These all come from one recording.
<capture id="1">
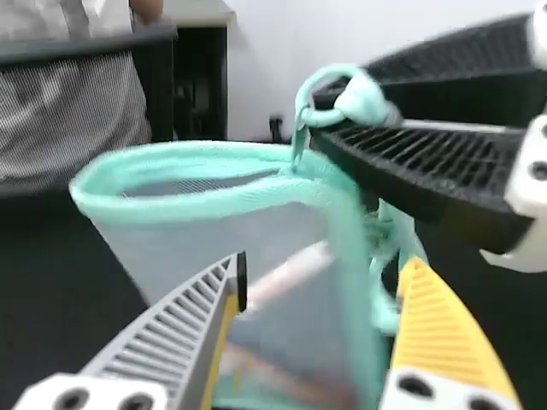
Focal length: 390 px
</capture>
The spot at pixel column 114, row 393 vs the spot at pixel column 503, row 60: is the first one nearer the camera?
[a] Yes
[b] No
a
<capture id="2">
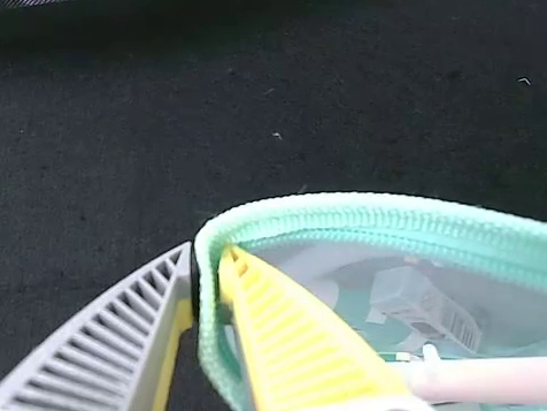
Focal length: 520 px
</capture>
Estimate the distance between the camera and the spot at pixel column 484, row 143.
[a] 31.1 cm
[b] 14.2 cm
a
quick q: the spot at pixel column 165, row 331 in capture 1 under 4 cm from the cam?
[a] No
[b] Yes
a
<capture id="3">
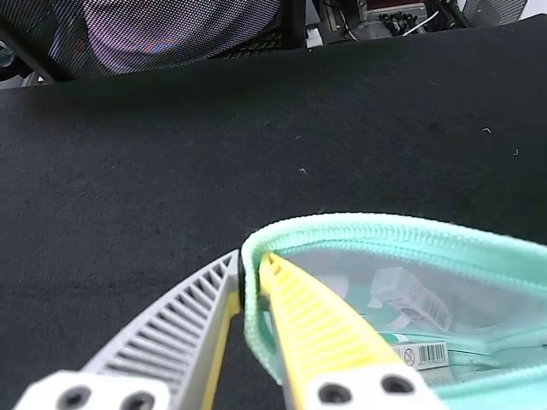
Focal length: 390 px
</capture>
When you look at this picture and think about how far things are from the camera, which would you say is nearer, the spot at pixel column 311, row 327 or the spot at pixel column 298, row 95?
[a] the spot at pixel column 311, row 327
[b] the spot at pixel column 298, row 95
a
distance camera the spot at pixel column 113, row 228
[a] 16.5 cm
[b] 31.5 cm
b
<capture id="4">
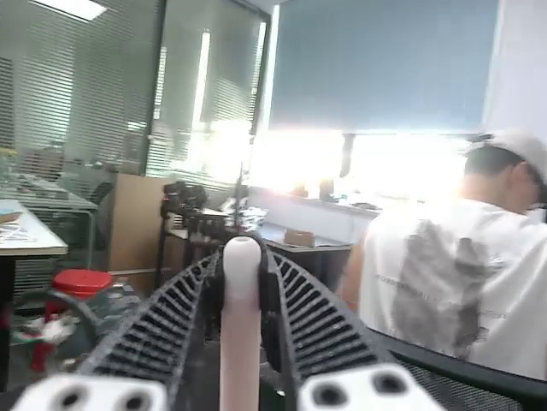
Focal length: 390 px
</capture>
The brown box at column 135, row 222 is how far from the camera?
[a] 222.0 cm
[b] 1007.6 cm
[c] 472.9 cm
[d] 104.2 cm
a
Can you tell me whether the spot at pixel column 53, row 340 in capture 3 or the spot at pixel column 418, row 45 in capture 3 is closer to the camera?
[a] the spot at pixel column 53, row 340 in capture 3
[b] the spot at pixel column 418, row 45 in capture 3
a
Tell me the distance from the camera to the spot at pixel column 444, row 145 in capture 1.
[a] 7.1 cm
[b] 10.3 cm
b
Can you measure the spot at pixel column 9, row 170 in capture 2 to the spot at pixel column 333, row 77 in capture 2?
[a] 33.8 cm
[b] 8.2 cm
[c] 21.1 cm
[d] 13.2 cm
c
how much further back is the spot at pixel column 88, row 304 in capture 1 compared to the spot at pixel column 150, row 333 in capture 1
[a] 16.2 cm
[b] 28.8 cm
b
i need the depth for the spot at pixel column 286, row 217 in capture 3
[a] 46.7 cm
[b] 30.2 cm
b
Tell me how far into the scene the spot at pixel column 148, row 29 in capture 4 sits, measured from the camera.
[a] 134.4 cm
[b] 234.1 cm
b
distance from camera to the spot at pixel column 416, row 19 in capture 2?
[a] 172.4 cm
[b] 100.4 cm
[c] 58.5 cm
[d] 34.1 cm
d
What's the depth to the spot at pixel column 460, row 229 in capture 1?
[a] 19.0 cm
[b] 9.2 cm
b
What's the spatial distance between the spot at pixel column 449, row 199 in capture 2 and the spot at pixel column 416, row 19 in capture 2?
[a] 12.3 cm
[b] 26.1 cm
a
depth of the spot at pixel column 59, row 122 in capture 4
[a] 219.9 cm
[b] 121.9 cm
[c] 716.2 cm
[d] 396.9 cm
a
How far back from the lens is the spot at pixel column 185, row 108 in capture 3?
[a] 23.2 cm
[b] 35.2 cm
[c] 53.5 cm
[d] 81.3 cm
b
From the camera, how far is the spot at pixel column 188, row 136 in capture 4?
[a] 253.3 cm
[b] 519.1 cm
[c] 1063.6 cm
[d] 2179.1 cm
a
